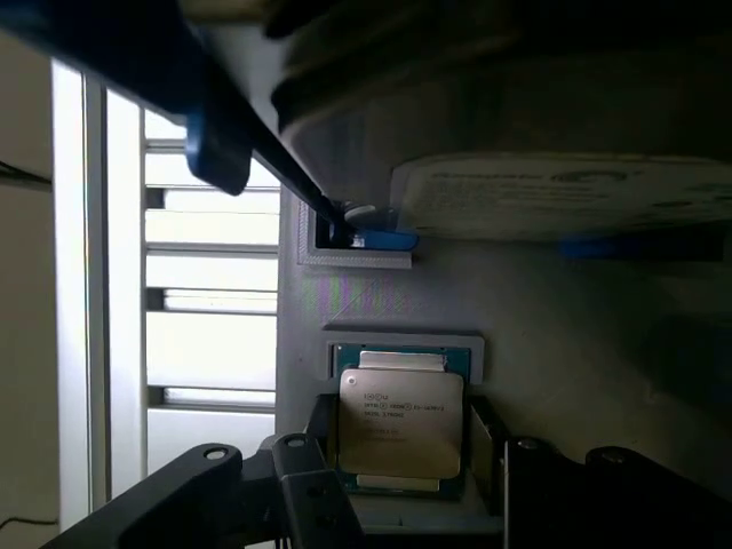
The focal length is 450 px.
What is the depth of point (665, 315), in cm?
16.2
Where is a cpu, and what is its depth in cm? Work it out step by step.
Location: (400, 424)
Endpoints: (398, 493), (403, 353)
Span in the image = sqrt((403 - 398)^2 + (493 - 353)^2) = 140 px
Physical span: about 4.5 cm
Depth = focal length * physical span / span in the image = 450 * 4.5 / 140 = 14.5 cm
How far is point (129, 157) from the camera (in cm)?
17.1
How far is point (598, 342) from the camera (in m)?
0.163
